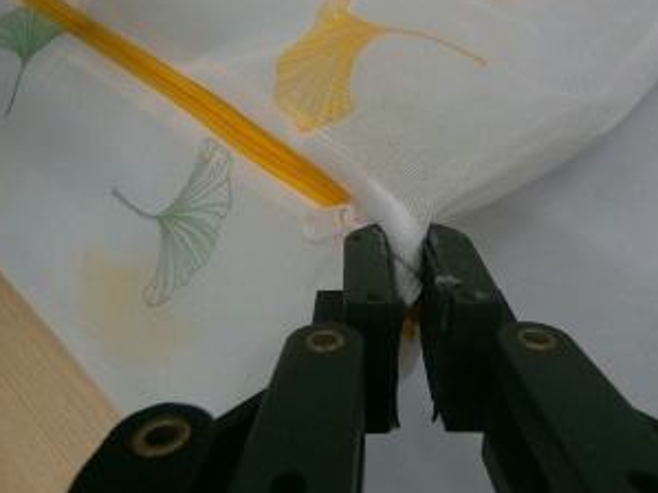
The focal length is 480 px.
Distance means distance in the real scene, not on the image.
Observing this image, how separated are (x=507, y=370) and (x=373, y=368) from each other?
0.069ft

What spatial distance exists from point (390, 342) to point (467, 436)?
0.239 feet

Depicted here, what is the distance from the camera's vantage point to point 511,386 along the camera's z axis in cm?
6.3

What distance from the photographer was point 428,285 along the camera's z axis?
0.085 meters

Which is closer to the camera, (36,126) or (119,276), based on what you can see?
(119,276)

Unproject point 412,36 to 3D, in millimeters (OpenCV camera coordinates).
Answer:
(30, -74, 166)

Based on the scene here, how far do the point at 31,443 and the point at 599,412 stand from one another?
0.677ft

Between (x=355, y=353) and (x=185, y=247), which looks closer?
(x=355, y=353)

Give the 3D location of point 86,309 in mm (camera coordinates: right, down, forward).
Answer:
(-90, 24, 189)

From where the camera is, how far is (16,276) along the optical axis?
0.206 metres

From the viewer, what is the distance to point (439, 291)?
0.252 feet

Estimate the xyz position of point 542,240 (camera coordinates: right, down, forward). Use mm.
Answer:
(64, -2, 138)

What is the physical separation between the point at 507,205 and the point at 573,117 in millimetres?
33

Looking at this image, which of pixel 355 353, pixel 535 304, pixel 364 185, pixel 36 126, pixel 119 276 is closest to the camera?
pixel 355 353

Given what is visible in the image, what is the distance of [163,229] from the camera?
17.7 centimetres

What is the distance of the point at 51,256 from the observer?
20.0 cm

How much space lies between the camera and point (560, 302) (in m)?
0.131

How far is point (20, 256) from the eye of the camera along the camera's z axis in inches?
8.16

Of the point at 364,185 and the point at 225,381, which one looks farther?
the point at 225,381

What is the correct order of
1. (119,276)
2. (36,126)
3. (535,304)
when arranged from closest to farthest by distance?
1. (535,304)
2. (119,276)
3. (36,126)

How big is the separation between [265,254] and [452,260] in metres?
0.088

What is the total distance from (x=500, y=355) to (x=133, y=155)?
0.165 meters

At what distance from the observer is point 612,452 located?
0.156 feet
